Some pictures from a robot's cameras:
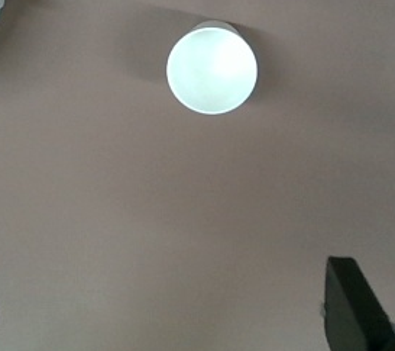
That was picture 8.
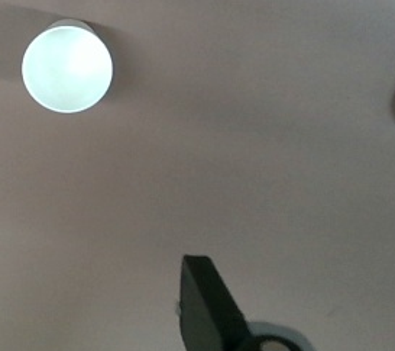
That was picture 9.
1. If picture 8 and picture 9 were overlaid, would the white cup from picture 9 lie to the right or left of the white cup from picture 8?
left
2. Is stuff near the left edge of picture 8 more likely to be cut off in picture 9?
yes
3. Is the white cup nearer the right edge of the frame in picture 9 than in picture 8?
no
